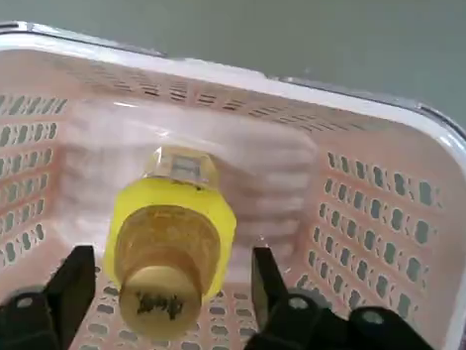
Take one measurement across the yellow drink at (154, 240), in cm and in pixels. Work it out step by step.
Real size: about 5.8 cm
Edge pixels: (109, 230), (229, 257)
Apparent size = sqrt((229 - 109)^2 + (257 - 230)^2) = 123 px
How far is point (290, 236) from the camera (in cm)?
35.7
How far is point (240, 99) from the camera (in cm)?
23.7
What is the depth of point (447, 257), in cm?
19.7
